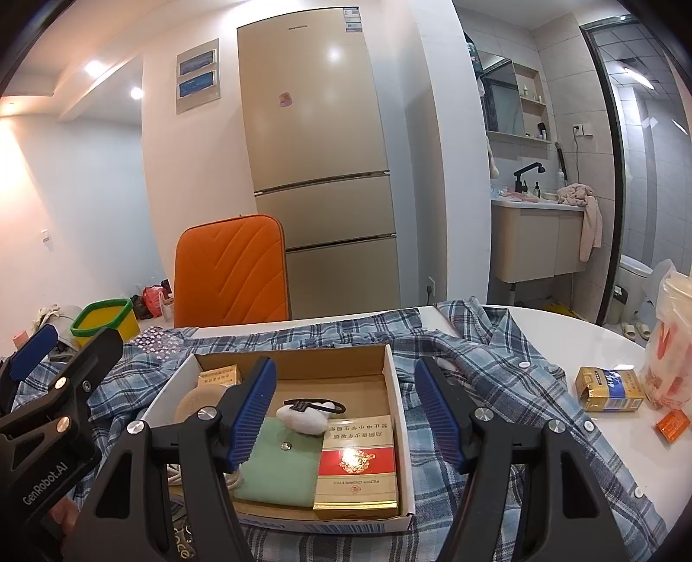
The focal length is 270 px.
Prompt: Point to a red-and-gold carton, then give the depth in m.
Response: (359, 467), 0.161m

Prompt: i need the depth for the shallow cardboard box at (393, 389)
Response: 0.215m

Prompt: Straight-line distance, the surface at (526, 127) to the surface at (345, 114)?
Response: 1.375m

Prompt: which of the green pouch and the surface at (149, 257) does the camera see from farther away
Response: the surface at (149, 257)

